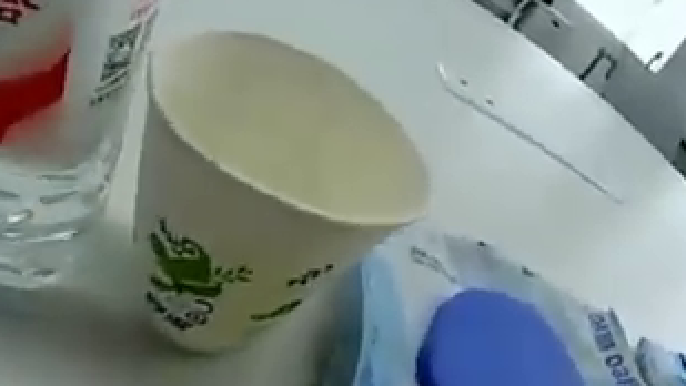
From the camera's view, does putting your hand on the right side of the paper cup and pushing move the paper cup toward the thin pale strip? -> No.
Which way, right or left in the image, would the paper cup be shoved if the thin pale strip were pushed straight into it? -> Left.
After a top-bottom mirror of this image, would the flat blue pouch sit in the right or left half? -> Right.
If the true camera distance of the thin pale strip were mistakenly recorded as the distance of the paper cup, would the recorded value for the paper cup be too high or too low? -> Too high.
